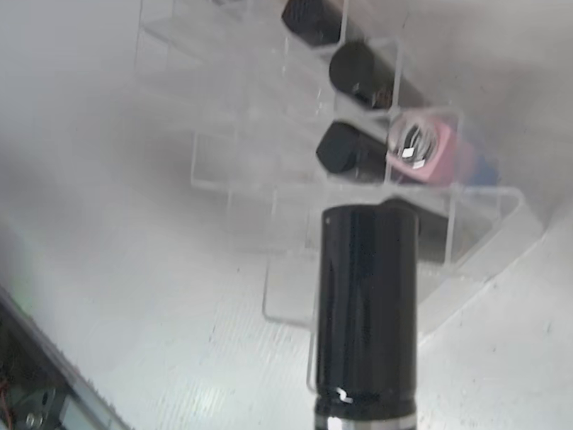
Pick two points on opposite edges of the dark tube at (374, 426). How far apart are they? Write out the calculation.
True span ≈ 2.0 cm
Opposite edges: (315, 426), (415, 426)
Apparent span = 415 − 315 = 100 px
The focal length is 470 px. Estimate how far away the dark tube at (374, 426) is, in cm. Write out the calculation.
Distance from the camera = focal length × true span / apparent span = 470 × 2.0 / 100 = 9.4 cm
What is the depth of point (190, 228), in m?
0.323
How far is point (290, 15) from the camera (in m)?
0.200
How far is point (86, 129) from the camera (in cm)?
39.2
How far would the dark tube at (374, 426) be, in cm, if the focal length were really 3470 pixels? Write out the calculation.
Distance from the camera = focal length × true span / apparent span = 3470 × 2.0 / 100 = 69.4 cm
